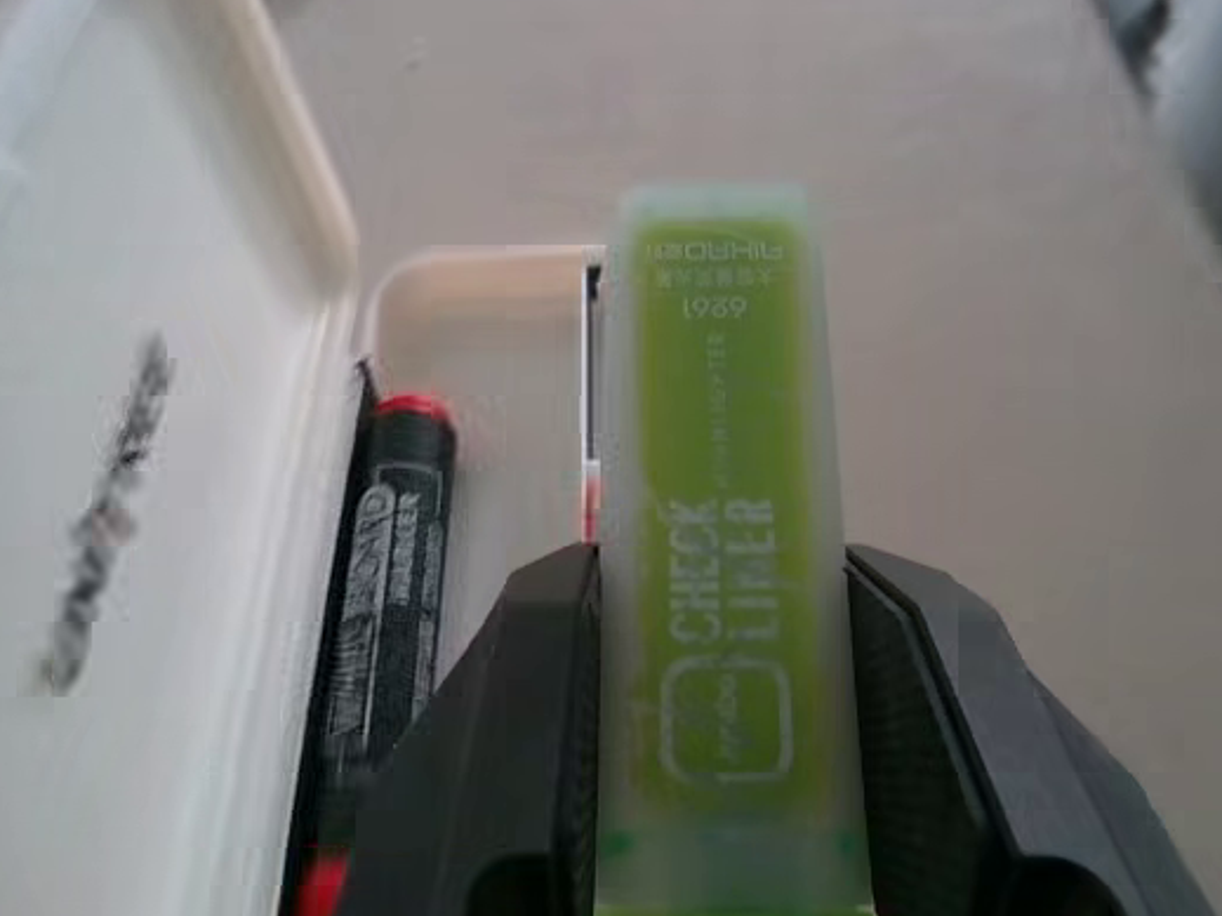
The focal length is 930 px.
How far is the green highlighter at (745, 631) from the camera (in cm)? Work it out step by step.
Actual size ≈ 2.2 cm
Edges: (603, 631), (848, 631)
Apparent size = 848 − 603 = 245 px
Depth = focal length × actual size ÷ apparent size = 930 × 2.2 ÷ 245 = 8.4 cm
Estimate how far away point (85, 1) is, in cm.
13.1
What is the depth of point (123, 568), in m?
0.137
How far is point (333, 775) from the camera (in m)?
0.155
